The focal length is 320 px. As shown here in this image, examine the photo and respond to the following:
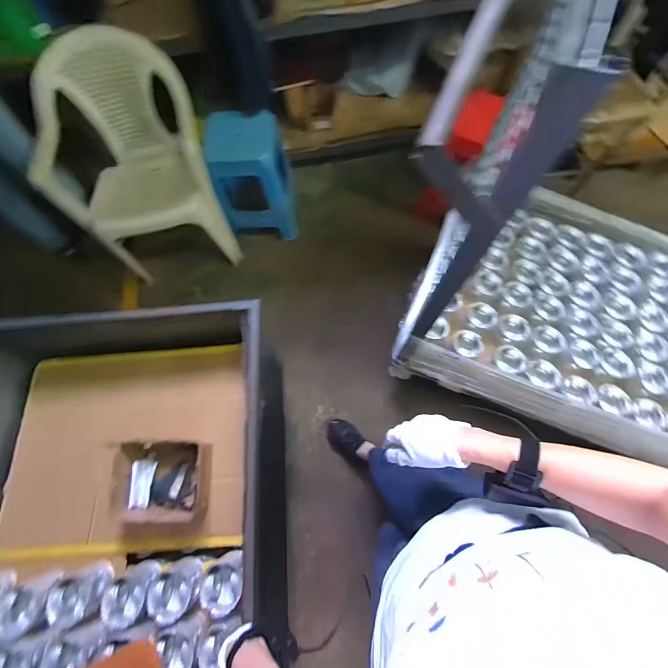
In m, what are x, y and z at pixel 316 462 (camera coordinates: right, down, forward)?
(-0.071, 0.517, 1.279)

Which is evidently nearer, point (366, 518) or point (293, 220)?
point (366, 518)

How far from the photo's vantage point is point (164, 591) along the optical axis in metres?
0.681

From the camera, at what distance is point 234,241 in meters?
1.409

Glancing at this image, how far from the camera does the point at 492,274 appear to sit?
109.4cm

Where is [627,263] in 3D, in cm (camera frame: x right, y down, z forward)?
(104.2, -25.1, 112.3)

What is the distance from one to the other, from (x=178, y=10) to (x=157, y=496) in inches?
66.84

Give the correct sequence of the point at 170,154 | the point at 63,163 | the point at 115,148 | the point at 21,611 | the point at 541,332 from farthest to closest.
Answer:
the point at 170,154
the point at 115,148
the point at 63,163
the point at 541,332
the point at 21,611

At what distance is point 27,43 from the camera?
1056 mm

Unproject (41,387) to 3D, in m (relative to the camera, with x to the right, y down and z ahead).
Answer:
(-0.833, 0.153, 0.903)

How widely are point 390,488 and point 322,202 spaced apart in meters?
1.279

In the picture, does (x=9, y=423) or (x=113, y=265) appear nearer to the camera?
(x=9, y=423)

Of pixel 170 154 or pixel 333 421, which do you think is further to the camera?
pixel 170 154

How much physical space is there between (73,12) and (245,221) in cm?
84.8

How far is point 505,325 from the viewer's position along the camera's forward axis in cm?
106.8

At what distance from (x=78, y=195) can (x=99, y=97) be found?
36.9 centimetres

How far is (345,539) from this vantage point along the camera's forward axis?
1.190 metres

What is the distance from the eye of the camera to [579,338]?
1011 millimetres

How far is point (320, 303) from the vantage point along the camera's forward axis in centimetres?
158.0

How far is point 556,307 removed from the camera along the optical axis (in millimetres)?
1044

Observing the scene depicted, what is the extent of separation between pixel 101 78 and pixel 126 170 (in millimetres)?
302

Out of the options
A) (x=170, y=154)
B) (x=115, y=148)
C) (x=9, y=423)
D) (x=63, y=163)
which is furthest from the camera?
(x=170, y=154)

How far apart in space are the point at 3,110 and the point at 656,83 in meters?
2.421
